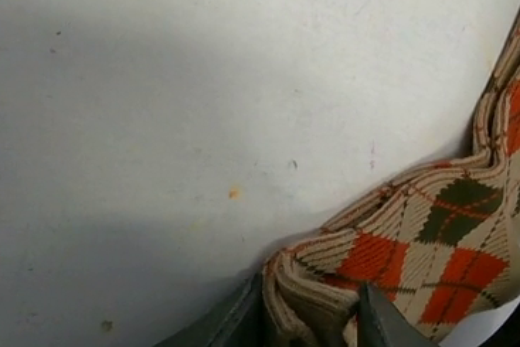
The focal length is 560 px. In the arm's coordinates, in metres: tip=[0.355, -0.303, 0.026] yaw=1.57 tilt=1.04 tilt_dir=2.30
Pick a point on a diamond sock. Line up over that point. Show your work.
Diamond sock: at (447, 237)
Going straight down, the gripper lands at: (308, 291)
Error right in the picture ≈ 0.079 m
Error up in the picture ≈ -0.002 m
Picture right, in the arm's axes = (cos(yaw), sin(yaw)) = (cos(1.57), sin(1.57)) = (0.001, 1.000)
Picture up, in the arm's axes = (-sin(yaw), cos(yaw)) = (-1.000, 0.001)
Move = error right × picture right + error up × picture up = 0.079 × (0.001, 1.000) + (-0.002) × (-1.000, 0.001) = (0.002, 0.079) m
Goal = tip + move = (0.355, -0.303) + (0.002, 0.079) = (0.357, -0.224) m
Distance to move = √(0.002² + 0.079²) = 0.079 m
Lined up already (within 0.02 m)? 0.079 ≥ 0.02, so no
